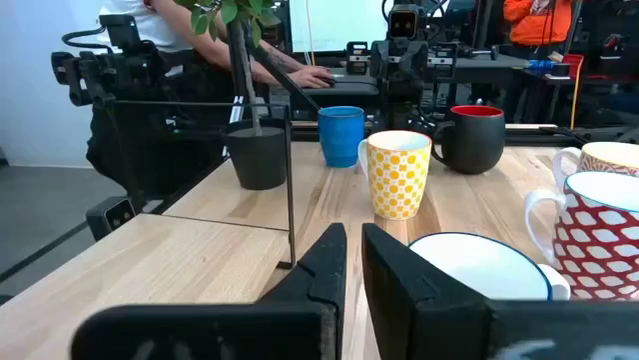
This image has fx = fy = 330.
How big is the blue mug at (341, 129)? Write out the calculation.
Physical size: about 11.9 cm
Endpoints: (341, 106), (341, 167)
Size in pixels = 167 - 106 = 61 px
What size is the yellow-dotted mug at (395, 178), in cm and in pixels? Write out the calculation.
Physical size: about 12.4 cm
Endpoints: (395, 131), (395, 219)
Size in pixels = 219 - 131 = 88 px
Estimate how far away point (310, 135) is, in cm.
77.9
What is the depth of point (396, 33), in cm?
55.0
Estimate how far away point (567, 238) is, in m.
0.301
